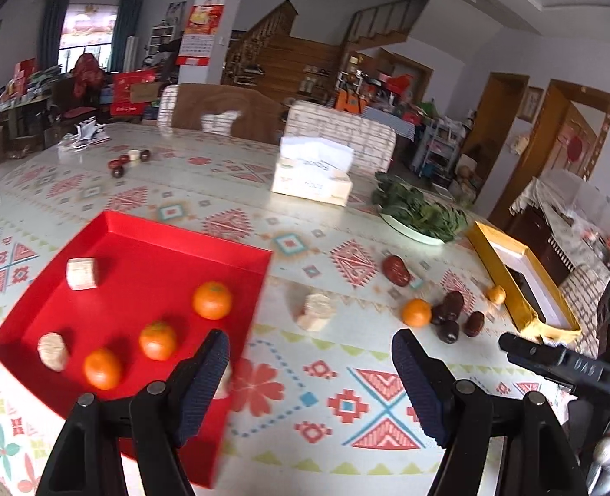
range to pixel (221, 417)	16.6 cm.
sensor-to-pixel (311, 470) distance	14.9 cm.
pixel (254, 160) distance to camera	59.2 cm.
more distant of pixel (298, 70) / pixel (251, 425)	Pixel (298, 70).
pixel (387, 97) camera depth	273.3 cm.
